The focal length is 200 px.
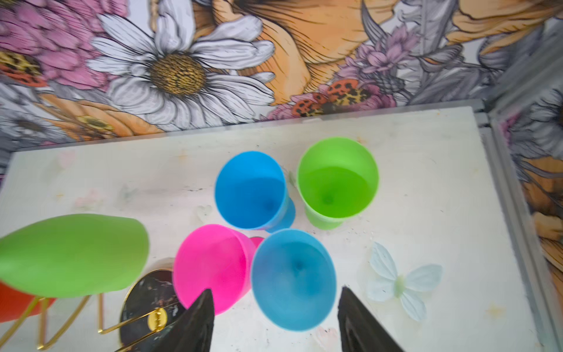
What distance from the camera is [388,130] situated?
375mm

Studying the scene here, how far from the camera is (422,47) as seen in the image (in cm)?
28.3

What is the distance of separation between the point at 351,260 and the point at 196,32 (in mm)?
394

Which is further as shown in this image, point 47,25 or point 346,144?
point 47,25

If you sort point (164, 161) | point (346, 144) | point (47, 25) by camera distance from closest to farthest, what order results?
1. point (346, 144)
2. point (47, 25)
3. point (164, 161)

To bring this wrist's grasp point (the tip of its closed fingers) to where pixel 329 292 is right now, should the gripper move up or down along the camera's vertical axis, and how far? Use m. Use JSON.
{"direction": "down", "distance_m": 0.042}

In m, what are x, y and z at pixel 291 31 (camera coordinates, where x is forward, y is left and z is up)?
(0.262, -0.020, 0.193)

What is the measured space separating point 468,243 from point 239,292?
14.11 inches

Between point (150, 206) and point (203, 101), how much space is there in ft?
0.773

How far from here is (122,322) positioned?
350 mm

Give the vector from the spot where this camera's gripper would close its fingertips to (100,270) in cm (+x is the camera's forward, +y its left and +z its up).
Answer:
(9.7, 17.1, -2.6)

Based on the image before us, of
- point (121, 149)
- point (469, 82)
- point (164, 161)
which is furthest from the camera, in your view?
point (121, 149)

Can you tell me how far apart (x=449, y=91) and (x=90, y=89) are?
2.169 feet

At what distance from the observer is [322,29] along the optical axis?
26.0cm

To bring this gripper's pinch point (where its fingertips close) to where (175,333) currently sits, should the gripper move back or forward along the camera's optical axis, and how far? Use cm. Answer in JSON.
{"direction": "back", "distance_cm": 2.8}

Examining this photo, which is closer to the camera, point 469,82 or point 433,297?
point 433,297

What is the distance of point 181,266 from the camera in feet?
0.700

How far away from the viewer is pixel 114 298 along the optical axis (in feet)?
1.268

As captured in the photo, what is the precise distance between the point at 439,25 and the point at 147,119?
0.540 meters

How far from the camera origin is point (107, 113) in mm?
428

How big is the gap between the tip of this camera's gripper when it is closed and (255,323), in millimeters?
291

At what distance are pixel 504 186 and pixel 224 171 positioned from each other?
45.7 centimetres

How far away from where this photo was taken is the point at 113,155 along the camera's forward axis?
0.477m

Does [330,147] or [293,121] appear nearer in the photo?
[330,147]

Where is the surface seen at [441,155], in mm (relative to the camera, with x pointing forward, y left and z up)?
(348, -292, 51)

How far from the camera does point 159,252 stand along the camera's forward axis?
1.292ft

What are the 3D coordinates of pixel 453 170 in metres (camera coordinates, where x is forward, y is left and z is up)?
(0.339, -0.306, 0.026)
